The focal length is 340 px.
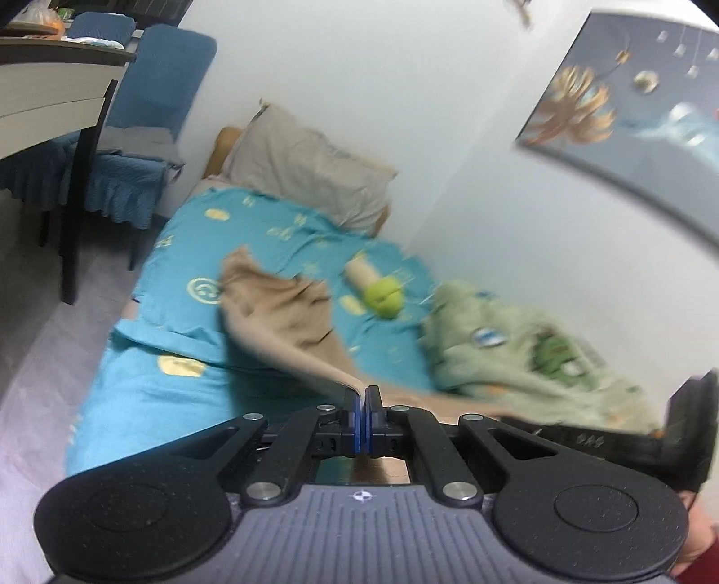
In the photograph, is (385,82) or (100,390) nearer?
(100,390)

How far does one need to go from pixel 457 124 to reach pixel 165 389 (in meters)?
1.669

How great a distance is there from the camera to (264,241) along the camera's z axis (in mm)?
875

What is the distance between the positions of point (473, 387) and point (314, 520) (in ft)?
2.077

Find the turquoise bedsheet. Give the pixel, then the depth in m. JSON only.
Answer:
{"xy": [189, 252], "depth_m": 0.657}

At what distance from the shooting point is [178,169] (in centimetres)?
101.6

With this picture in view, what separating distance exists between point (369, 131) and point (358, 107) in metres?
0.128

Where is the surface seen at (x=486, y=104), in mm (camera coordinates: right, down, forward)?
(642, -1064, 1410)

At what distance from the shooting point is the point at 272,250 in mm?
854

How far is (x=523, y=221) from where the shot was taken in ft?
3.922

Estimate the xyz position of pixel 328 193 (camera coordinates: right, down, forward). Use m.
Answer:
(-0.135, -0.466, 1.276)

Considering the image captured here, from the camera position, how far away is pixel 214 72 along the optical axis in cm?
104.2

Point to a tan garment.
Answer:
(279, 315)

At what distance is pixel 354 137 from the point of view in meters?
1.380

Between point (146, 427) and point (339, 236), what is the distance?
1.005 meters

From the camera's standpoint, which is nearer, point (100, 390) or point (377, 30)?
point (100, 390)

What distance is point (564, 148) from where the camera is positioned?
105.1 cm

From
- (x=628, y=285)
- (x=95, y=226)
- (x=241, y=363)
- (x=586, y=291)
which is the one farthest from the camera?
(x=95, y=226)

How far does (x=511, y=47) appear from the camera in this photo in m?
1.220
